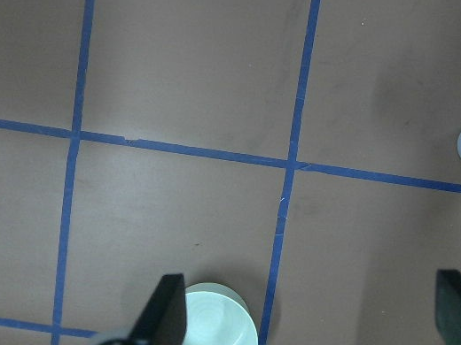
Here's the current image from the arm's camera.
the mint-green bowl at (x=218, y=313) horizontal offset from tool tip	left 3.3 inches
camera range to the mint-green bowl at (x=218, y=313)	19.3 inches
Vertical fingertip aim correction toward the mint-green bowl at (x=218, y=313) (wrist cam)	down
